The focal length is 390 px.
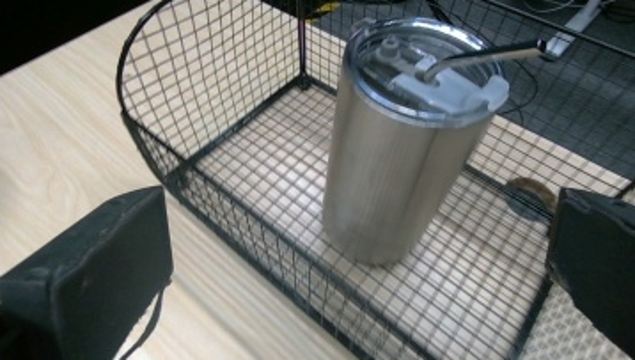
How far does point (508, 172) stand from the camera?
14.90 inches

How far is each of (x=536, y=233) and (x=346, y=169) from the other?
21.1 centimetres

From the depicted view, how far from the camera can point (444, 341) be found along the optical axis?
0.285 metres

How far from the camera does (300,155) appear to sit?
0.386 meters

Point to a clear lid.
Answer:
[426,62]

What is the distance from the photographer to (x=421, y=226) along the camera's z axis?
0.268 meters

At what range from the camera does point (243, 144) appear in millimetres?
393

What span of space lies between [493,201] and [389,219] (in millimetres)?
160

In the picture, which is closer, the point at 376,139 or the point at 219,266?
the point at 376,139

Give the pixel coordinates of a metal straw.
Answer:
[486,55]

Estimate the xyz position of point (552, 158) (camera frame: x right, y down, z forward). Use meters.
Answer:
(0.240, -0.022, 0.389)

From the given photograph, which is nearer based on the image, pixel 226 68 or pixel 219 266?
pixel 219 266

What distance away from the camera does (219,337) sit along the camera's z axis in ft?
0.939

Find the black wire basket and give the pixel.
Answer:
(203, 73)

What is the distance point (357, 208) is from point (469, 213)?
14.5 cm

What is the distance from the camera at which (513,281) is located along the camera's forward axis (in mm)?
313

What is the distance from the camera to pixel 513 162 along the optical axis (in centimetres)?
38.4

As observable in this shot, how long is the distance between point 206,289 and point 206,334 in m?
0.034

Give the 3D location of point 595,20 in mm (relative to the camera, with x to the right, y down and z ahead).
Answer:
(1107, -637, 1501)
